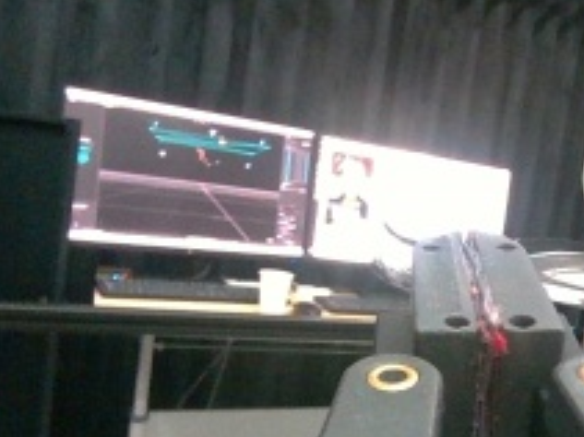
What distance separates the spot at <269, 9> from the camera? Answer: About 200 centimetres
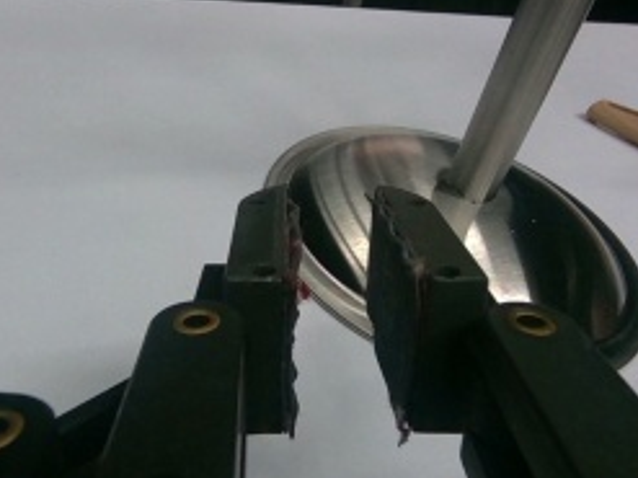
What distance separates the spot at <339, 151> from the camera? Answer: About 25 centimetres
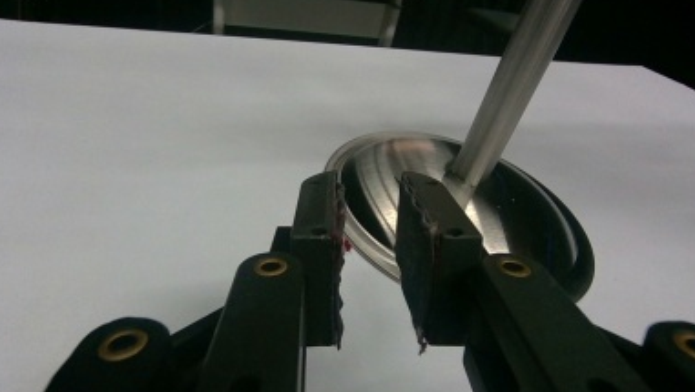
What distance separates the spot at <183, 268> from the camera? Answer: About 15 centimetres
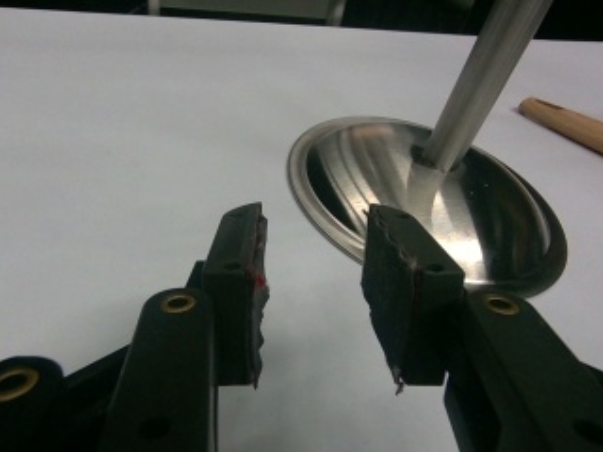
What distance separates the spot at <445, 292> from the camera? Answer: About 7 centimetres
